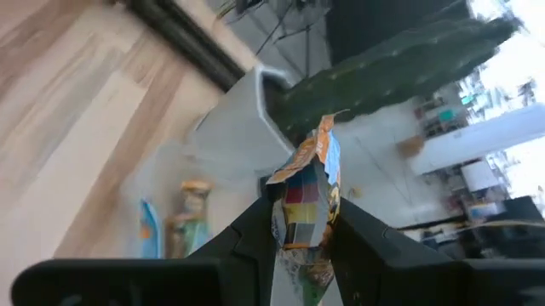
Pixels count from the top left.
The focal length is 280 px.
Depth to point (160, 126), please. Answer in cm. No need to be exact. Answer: Depth: 37cm.
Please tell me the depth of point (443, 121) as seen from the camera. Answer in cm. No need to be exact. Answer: 366cm or so.
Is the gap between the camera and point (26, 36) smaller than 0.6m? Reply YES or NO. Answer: YES
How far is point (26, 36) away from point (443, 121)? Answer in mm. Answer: That's roughly 4220mm.
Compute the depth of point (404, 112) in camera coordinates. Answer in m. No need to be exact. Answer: The depth is 3.97m.
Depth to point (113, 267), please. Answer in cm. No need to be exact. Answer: It's roughly 3cm from the lens.
